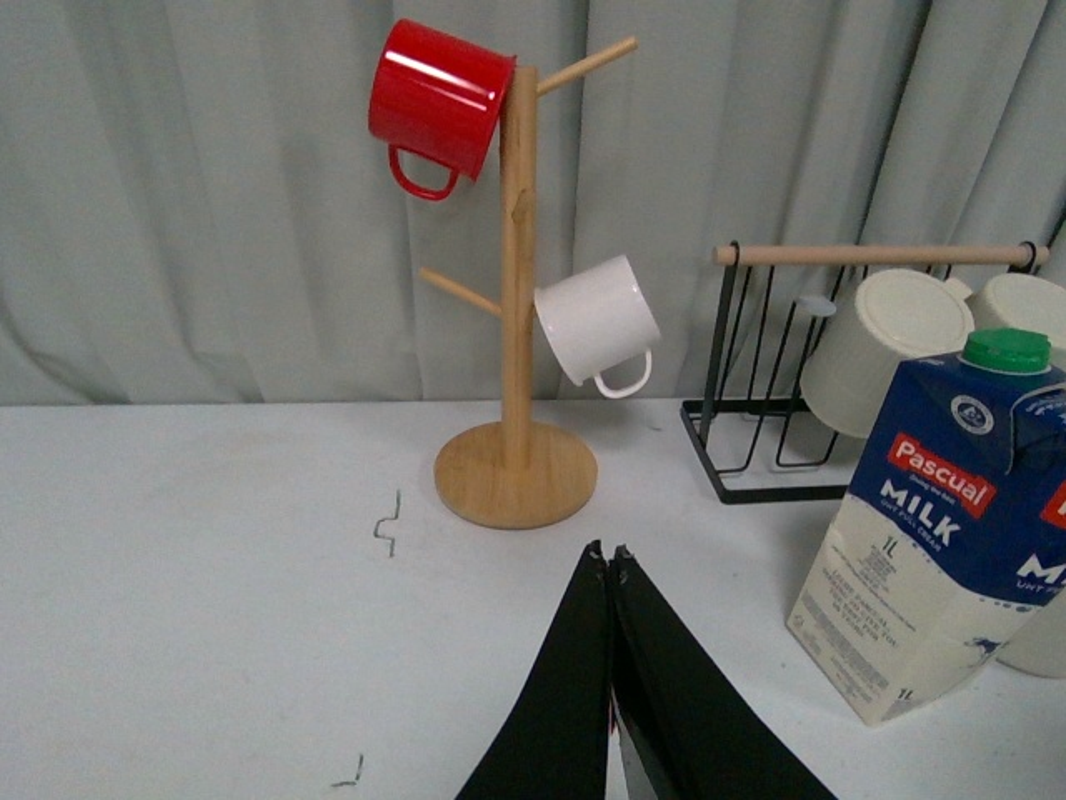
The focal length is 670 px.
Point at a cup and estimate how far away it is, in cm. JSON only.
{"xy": [597, 320], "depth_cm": 42.0}
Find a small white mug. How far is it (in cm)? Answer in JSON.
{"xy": [901, 315], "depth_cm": 41.2}
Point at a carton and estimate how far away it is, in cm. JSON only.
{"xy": [941, 557], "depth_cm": 28.9}
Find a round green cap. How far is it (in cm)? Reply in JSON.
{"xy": [1016, 350], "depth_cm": 26.5}
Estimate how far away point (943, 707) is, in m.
0.358
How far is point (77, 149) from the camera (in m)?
0.453
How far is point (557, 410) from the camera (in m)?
0.603
